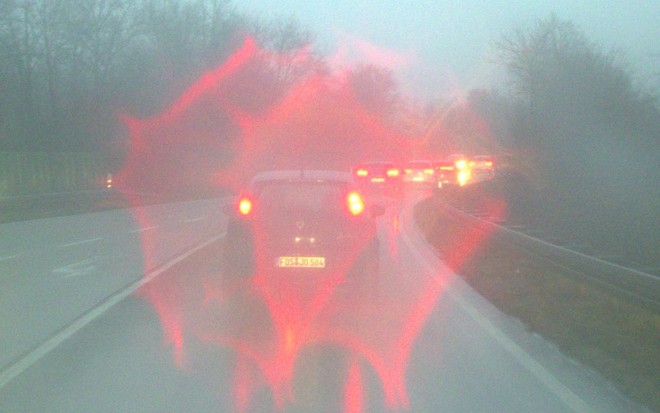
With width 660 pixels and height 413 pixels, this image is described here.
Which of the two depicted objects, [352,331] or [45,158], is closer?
[352,331]

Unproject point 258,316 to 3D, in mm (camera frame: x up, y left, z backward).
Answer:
(-1066, 703, -15463)

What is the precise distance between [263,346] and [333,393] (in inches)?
32.3

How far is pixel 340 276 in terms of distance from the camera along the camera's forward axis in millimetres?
15522

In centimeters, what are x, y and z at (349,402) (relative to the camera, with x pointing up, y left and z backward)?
(-188, -19, -1538)

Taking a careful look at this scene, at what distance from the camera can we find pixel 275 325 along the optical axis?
1548 cm

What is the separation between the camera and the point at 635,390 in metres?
10.9

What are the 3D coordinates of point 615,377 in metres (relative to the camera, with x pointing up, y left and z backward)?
(-1.27, -2.14, -11.95)

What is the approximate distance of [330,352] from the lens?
50.5 ft

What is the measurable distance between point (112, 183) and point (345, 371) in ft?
125

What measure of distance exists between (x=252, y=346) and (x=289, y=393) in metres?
0.58

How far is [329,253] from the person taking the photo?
1551 centimetres

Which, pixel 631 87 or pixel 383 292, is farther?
pixel 631 87

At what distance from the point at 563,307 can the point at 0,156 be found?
2775cm

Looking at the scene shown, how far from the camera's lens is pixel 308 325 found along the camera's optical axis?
15457 millimetres

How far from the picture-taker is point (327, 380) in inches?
605

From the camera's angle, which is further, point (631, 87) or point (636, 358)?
point (631, 87)

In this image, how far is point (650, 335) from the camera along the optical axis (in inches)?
553

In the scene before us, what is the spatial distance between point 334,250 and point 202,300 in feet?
4.52

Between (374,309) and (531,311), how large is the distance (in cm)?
199

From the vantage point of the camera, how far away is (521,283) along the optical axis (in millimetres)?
19831

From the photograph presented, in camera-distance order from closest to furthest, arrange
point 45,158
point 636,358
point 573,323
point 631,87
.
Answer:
1. point 636,358
2. point 573,323
3. point 631,87
4. point 45,158

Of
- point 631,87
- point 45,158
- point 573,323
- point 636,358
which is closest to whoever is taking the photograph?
point 636,358
